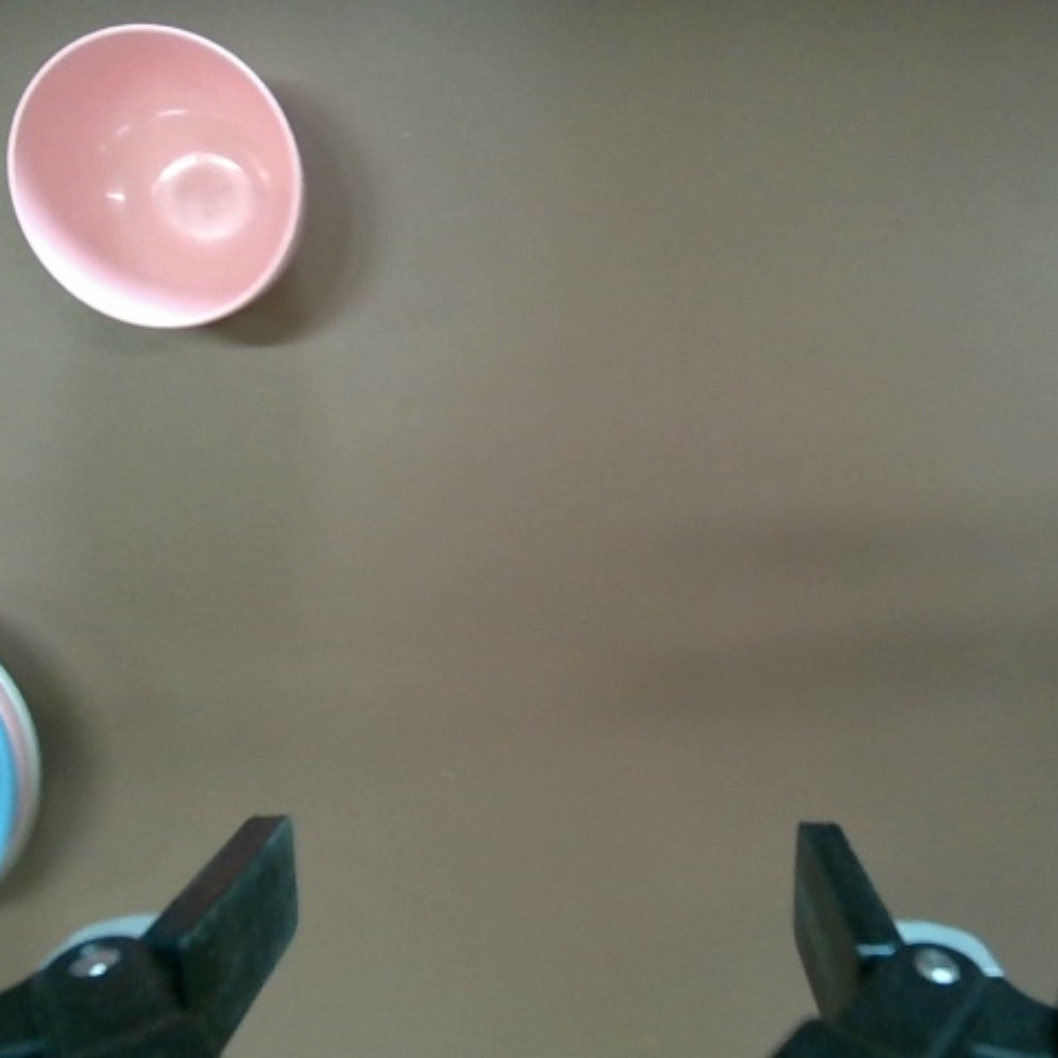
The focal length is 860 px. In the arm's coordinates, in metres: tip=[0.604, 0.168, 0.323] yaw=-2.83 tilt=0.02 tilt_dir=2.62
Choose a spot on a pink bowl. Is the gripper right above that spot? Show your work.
Pink bowl: at (155, 181)
Going straight down, the gripper lands at: (578, 563)
Error right in the image ≈ -0.220 m
Error up in the image ≈ 0.208 m
Image right, in the arm's axes = (cos(yaw), sin(yaw)) = (cos(-2.83), sin(-2.83)) = (-0.952, -0.307)
Image up, in the arm's axes = (-sin(yaw), cos(yaw)) = (0.307, -0.952)
Move = error right · image right + error up · image up = -0.220 · (-0.952, -0.307) + 0.208 · (0.307, -0.952) = (0.273, -0.130) m
New position = tip + move = (0.604, 0.168) + (0.273, -0.130) = (0.877, 0.038) m
Length of the move = √(0.273² + (-0.130)²) = 0.302 m
Lined up (within 0.02 m)? 0.302 ≥ 0.02, so no
